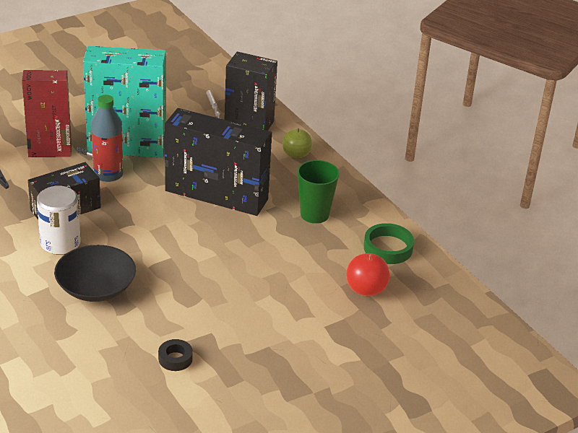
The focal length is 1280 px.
Give me the width of the bottle, please. Answer: 0.2 ft
Compute the depth of the bottle in camera coordinates. Answer: 8.2 ft
